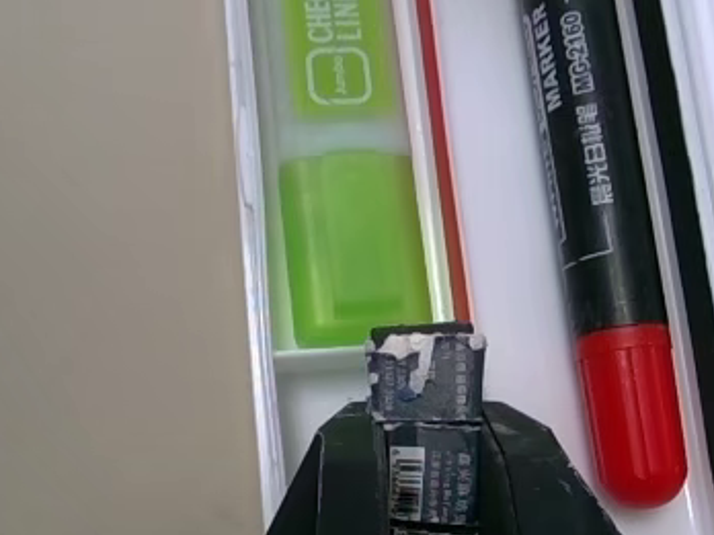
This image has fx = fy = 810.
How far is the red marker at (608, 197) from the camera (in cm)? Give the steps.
Real size ≈ 1.7 cm
Edge pixels: (553, 207), (646, 191)
Size in the image = sqrt((646 - 553)^2 + (207 - 191)^2) = 94 px
Depth = focal length * real size / size in the image = 810 * 1.7 / 94 = 14.6 cm
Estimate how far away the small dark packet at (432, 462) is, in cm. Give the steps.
Real size ≈ 1.3 cm
Edge pixels: (432, 425), (432, 523)
Size in the image = 523 - 425 = 98 px
Depth = focal length * real size / size in the image = 810 * 1.3 / 98 = 10.7 cm
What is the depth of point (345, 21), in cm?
15.1
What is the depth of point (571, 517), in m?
0.09
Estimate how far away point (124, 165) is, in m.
0.15
